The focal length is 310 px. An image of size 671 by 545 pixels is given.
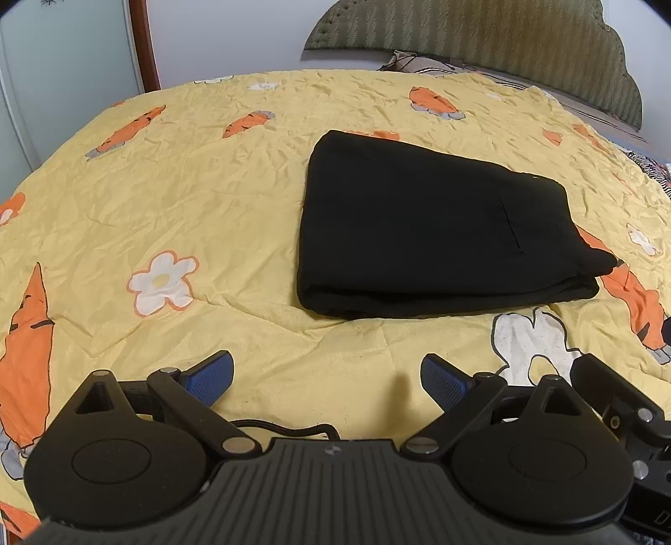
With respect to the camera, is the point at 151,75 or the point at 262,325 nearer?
the point at 262,325

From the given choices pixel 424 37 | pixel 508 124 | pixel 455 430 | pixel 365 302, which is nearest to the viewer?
pixel 455 430

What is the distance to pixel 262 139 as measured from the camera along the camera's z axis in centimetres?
38.2

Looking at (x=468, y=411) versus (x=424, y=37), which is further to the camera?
(x=424, y=37)

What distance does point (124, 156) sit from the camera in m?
0.375

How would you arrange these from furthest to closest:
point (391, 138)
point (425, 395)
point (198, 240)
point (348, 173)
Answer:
point (391, 138) > point (348, 173) > point (198, 240) > point (425, 395)

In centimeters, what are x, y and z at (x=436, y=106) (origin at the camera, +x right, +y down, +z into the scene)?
(19.6, -32.9, 50.4)

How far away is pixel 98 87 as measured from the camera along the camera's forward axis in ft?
2.557

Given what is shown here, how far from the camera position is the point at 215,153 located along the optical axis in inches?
14.15

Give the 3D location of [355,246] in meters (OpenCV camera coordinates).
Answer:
(0.016, -0.024, 0.214)

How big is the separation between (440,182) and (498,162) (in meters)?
0.175

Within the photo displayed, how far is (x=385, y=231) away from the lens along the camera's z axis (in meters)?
0.228

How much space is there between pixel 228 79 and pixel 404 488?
2.807 feet

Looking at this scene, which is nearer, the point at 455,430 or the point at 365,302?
the point at 455,430

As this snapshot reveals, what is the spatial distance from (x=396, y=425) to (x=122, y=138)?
595mm

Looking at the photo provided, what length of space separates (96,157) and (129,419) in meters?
0.532

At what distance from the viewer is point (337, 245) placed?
21.6cm

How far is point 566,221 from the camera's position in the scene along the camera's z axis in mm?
246

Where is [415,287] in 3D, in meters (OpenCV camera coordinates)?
(0.051, 0.004, 0.189)

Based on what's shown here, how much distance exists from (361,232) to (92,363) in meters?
0.222

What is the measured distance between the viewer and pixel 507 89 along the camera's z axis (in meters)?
0.671

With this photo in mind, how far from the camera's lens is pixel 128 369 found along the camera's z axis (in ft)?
0.557

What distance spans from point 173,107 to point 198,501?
68.7cm
